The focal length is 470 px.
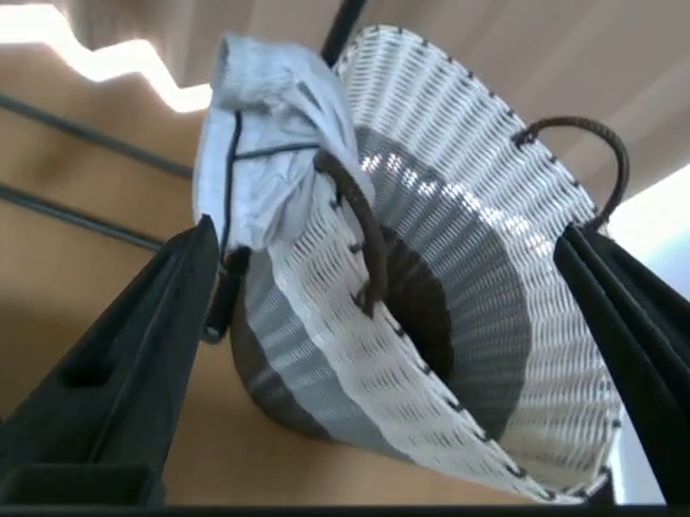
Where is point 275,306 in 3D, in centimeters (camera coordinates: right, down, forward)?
(-7.7, 5.4, 52.8)

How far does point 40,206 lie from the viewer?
0.71 metres

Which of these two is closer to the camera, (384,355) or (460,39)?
(384,355)

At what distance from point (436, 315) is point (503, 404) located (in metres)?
0.21

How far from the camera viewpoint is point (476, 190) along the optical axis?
65.3cm

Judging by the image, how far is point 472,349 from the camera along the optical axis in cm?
69.0

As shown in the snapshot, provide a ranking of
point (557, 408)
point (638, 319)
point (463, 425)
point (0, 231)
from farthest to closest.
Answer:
point (0, 231), point (557, 408), point (463, 425), point (638, 319)

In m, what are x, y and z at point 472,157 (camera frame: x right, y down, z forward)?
(0.176, -0.139, 0.636)

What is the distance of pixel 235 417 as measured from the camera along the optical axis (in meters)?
0.71

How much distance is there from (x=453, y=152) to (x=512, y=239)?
0.15 metres

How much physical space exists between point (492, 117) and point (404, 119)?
0.412 feet

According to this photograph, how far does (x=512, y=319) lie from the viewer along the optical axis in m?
0.63

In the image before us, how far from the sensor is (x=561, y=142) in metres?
0.95

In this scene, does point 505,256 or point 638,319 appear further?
point 505,256

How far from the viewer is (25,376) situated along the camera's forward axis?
62.6 centimetres

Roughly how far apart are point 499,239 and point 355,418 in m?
0.32

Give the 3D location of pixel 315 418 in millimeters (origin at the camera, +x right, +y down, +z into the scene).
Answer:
(-38, 212, 614)

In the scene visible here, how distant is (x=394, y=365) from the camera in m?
0.39

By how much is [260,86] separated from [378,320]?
0.666 ft

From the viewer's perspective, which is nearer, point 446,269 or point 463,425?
point 463,425

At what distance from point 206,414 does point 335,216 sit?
17.98 inches

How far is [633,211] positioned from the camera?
100.5cm

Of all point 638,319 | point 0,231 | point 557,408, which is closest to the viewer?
point 638,319
